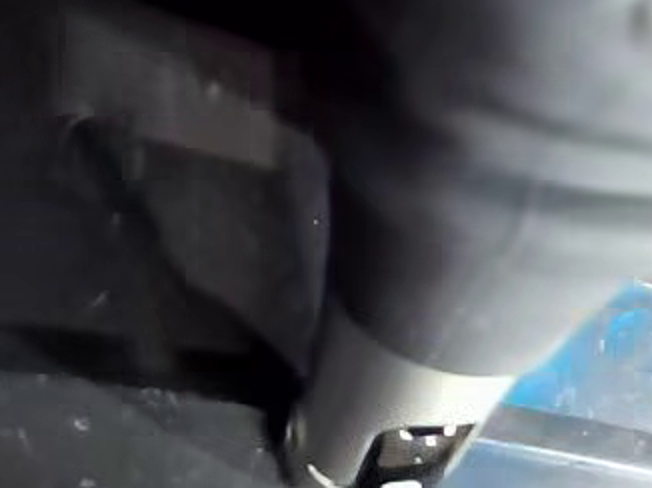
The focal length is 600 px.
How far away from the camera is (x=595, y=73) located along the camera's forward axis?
0.217 ft

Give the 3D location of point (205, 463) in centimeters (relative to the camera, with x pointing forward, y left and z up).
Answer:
(13.1, 2.7, -4.9)

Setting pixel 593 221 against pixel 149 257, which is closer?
pixel 593 221

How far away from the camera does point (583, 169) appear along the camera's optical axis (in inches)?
2.94

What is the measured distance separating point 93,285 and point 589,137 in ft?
0.38

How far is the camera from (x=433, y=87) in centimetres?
7.2

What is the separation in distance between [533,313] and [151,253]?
91 millimetres

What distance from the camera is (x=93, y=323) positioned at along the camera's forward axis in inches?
5.52

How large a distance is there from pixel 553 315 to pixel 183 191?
0.09 metres

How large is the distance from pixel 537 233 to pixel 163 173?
0.10 m

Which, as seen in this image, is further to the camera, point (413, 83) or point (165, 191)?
point (165, 191)

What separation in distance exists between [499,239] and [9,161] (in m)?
0.12

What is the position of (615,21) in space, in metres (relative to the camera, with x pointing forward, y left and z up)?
(0.063, -0.029, 0.022)

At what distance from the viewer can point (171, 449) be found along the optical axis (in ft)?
0.43

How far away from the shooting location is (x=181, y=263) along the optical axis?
14.6cm

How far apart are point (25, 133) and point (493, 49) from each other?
0.12m

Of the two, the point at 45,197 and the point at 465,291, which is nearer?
the point at 465,291

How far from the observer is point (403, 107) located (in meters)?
0.08

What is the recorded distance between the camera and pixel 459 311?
0.10 meters

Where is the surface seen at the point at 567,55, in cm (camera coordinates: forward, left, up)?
(6.6, -2.6, 2.0)

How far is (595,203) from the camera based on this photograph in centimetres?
7.9
